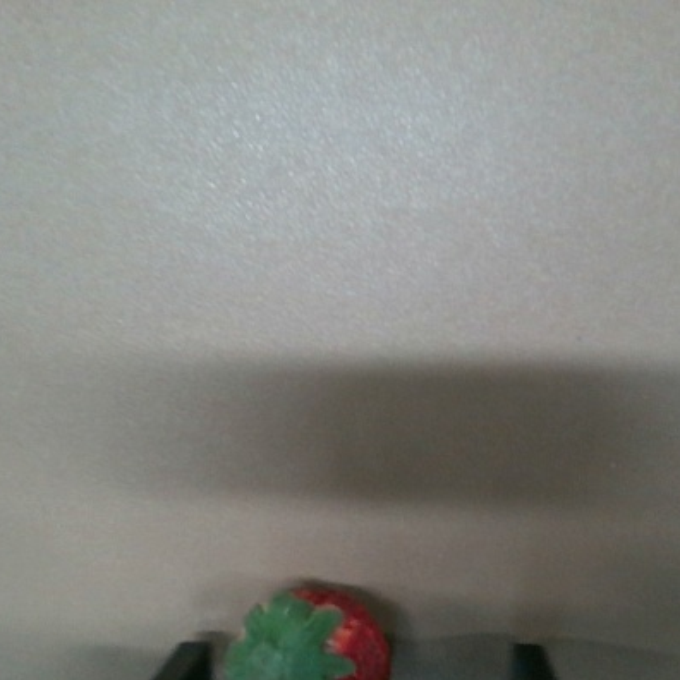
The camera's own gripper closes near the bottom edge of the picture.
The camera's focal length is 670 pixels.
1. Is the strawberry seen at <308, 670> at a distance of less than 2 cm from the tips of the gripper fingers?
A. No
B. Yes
A
